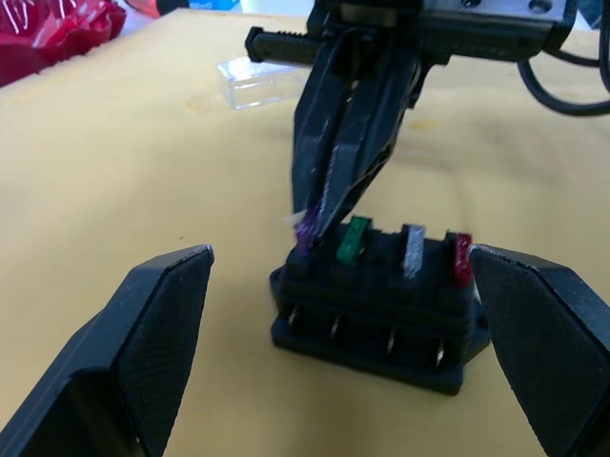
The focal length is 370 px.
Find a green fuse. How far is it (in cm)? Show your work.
Pixel: (353, 245)
Endpoints: (344, 263), (364, 218)
Apparent size = sqrt((364 - 344)^2 + (263 - 218)^2) = 49 px
Physical size ≈ 1.8 cm
Depth = focal length * physical size / apparent size = 370 * 1.8 / 49 = 13.6 cm
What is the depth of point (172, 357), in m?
0.074
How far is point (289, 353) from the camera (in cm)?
13.3
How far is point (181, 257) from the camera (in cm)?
8.6
